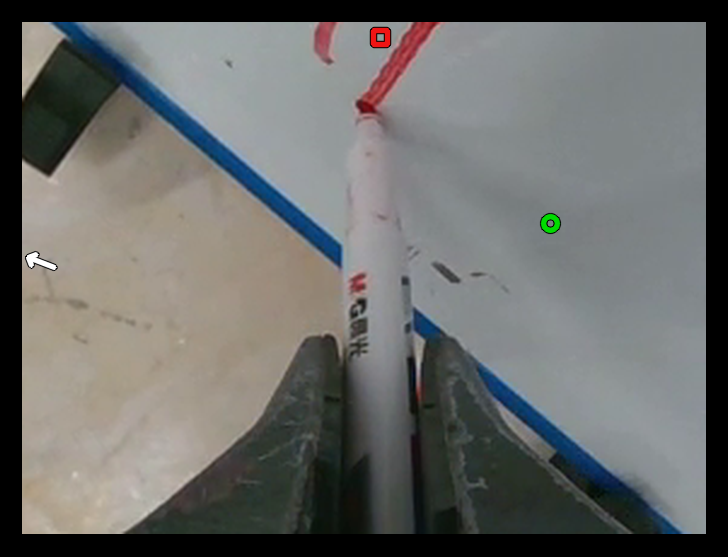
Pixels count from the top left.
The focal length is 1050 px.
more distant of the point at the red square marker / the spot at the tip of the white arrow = spot at the tip of the white arrow
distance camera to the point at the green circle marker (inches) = 7.1
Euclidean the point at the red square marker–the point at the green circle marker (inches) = 1.7
